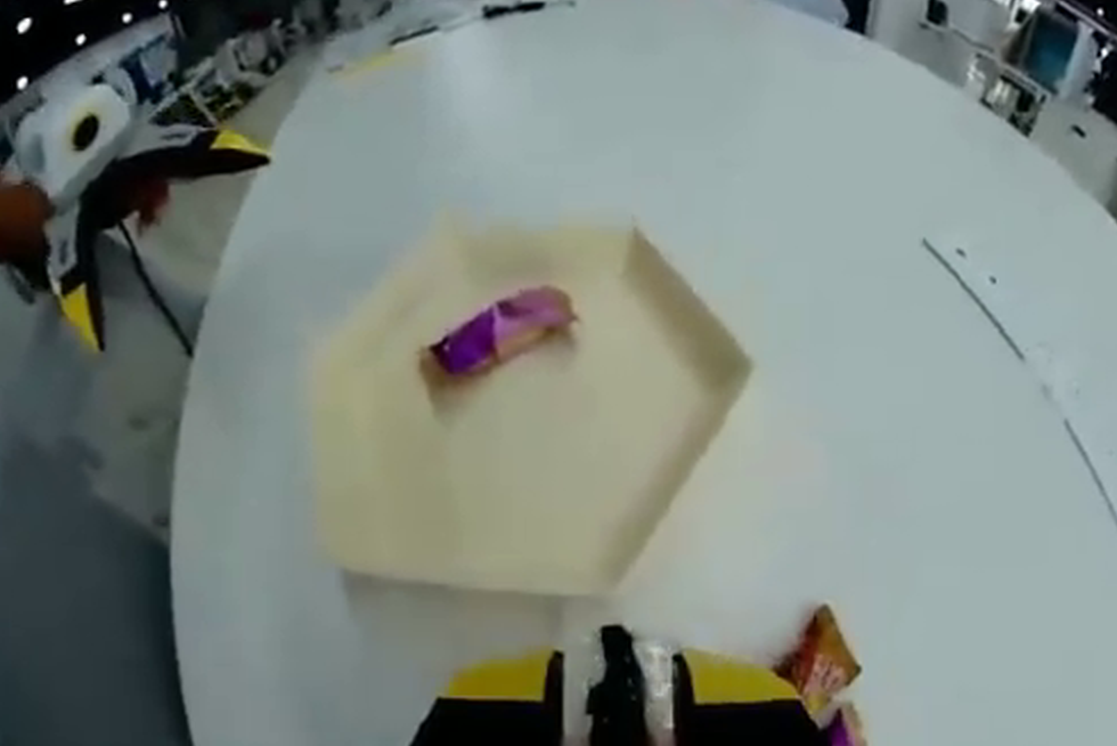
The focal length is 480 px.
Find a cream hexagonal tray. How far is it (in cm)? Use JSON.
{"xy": [685, 423], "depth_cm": 22.4}
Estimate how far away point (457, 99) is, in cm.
45.0
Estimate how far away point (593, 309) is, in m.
0.259
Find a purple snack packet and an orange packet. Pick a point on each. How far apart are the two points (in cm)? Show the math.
Purple snack packet: pixel (504, 329), depth ≈ 23.3 cm
Orange packet: pixel (821, 662), depth ≈ 16.9 cm
Difference in the image plane ≈ 20.2 cm
Depth difference = 23.3 − 16.9 = 6.4 cm
Total distance = √(difference in the image plane² + depth difference²) = √(20.2² + 6.4²) = 21.2 cm
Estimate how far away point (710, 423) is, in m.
0.213
